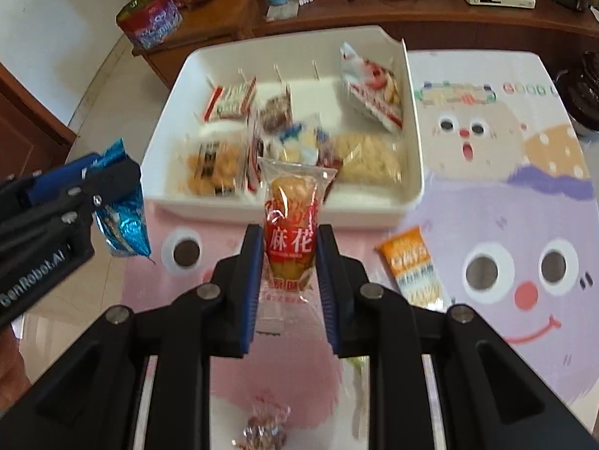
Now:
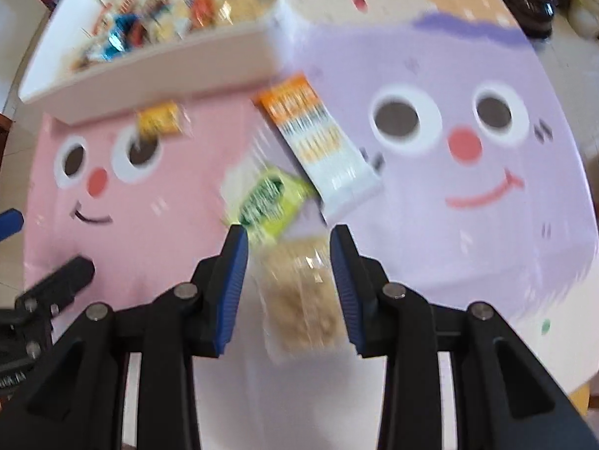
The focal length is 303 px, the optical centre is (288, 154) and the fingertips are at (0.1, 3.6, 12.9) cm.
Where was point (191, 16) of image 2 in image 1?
[322, 152]
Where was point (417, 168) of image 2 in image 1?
[488, 313]
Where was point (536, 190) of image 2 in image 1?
[569, 328]
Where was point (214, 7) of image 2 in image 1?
[343, 147]
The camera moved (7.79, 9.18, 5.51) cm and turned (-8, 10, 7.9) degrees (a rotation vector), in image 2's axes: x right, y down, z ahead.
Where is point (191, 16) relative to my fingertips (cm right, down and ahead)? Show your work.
Same point in image 1: (322, 152)
Lens distortion: too large to triangulate
Estimated depth: about 27.8 cm
Right of the camera: about -10.0 cm
Down from the camera: about -14.2 cm
Offset = (right, down, depth) - fingertips = (-10.0, -14.2, 27.8) - (0.1, 3.6, 12.9) = (-10.1, -17.8, 14.9) cm
Between the fingers? no
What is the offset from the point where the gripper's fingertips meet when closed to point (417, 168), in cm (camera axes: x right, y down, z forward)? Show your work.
Same point in image 1: (488, 313)
Lens distortion: too large to triangulate
Estimated depth: about 23.0 cm
Right of the camera: about 10.5 cm
Down from the camera: about 1.2 cm
Offset = (right, down, depth) - fingertips = (10.5, 1.2, 23.0) - (0.1, 3.6, 12.9) = (10.4, -2.4, 10.1) cm
Between the fingers? no
